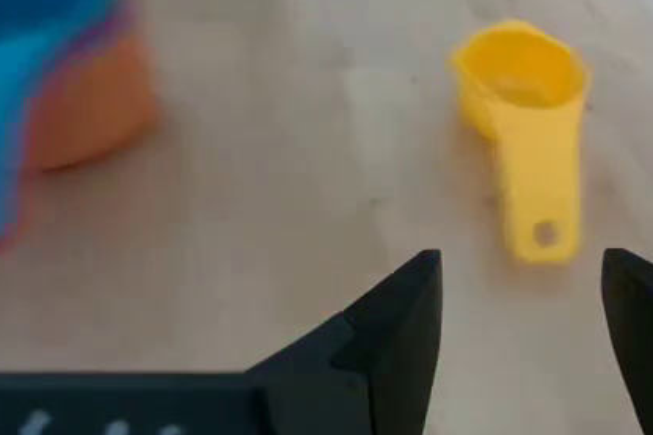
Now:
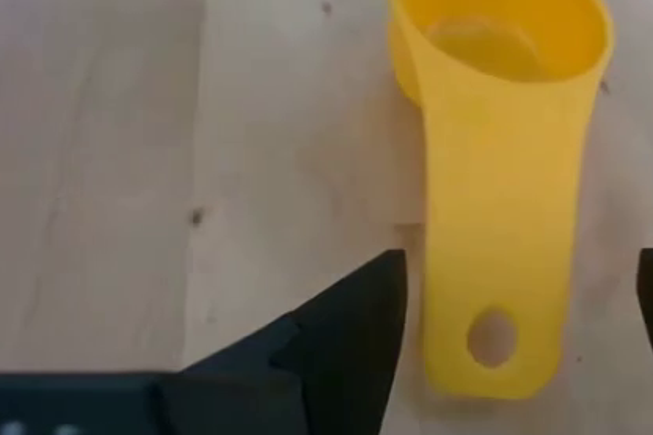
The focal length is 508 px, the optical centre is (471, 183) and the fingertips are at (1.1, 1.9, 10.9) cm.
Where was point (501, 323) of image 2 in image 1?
[549, 226]
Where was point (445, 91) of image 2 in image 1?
[504, 119]
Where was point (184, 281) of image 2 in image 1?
[378, 233]
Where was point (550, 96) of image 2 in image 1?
[555, 115]
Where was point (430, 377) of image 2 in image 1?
[515, 253]
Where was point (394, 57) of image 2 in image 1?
[462, 104]
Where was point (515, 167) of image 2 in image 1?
[545, 152]
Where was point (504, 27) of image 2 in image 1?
[525, 80]
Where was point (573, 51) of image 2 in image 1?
[564, 87]
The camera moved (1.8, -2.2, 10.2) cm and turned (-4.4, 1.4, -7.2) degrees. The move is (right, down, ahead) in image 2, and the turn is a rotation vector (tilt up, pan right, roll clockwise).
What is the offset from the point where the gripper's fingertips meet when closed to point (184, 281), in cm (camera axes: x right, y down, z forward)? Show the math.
Same point in image 1: (378, 233)
Lens distortion: small
Corrected for the turn = (378, 233) rotated by (4.4, -1.4, 7.2) degrees = (362, 181)
Parallax in x = 362 - 184 = 178 px
Pixels from centre = 362 - 471 = -109 px
Depth = (focal length * move right - pixels from centre * move ahead) / parallax = (508 * 1.8 - (-109) * 10.2) / 178 = (914.4 - (-1111.8)) / 178 = 2026.2 / 178 = 11.4 cm
Right of the camera = (x - centre x) * depth / focal length = (184 - 471) * 11.4 / 508 = -6.4 cm
Down from the camera = (y - centre y) * depth / focal length = (281 - 183) * 11.4 / 508 = 2.2 cm
From the fingertips = (right, down, depth) - fingertips = (-6.4, 2.2, 11.4) - (1.1, 1.9, 10.9) = (-7.5, 0.3, 0.5) cm
Between the fingers? no
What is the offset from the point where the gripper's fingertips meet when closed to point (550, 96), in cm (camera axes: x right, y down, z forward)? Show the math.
Same point in image 1: (555, 115)
Lens distortion: small, but the parallax is too slight for a reliable depth
Estimated depth ≈ 12.0 cm
Right of the camera = (x - centre x) * depth / focal length = (550 - 471) * 12.0 / 508 = 1.9 cm
Down from the camera = (y - centre y) * depth / focal length = (96 - 183) * 12.0 / 508 = -2.1 cm
From the fingertips = (right, down, depth) - fingertips = (1.9, -2.1, 12.0) - (1.1, 1.9, 10.9) = (0.8, -4.0, 1.1) cm
Between the fingers? no
